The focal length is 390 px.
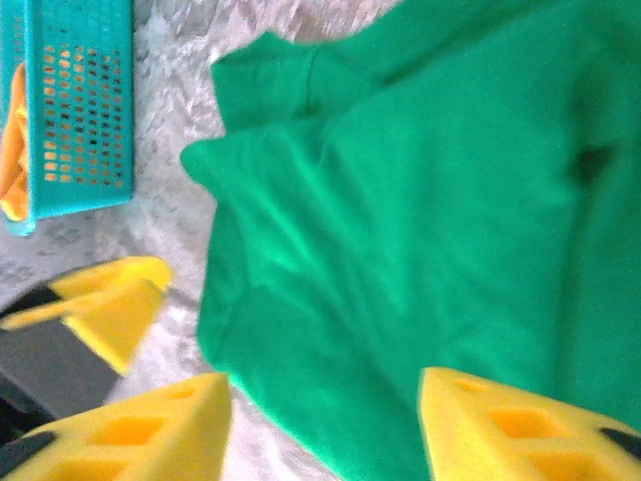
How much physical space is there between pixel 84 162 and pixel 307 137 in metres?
0.325

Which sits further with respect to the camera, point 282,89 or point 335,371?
point 282,89

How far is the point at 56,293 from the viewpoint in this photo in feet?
0.670

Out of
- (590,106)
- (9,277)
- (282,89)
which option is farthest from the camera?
(9,277)

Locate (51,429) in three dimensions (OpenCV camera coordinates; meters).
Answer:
(-0.046, 0.032, 0.066)

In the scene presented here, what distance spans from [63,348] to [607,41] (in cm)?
22.6

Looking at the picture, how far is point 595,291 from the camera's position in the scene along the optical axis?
0.121 m

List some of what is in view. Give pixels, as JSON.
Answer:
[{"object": "green t-shirt", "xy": [421, 220]}]

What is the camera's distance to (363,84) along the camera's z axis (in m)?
0.199

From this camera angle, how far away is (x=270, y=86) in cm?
25.5

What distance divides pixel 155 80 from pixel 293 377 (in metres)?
0.352

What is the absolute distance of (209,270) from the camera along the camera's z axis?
0.290m

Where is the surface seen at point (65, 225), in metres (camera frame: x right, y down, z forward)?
(-0.418, -0.024, 0.633)

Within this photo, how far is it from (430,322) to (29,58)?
429 millimetres

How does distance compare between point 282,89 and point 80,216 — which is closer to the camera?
point 282,89

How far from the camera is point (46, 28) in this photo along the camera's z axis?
37.6cm

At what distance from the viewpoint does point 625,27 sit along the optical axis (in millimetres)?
121

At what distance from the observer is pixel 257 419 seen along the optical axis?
281 millimetres
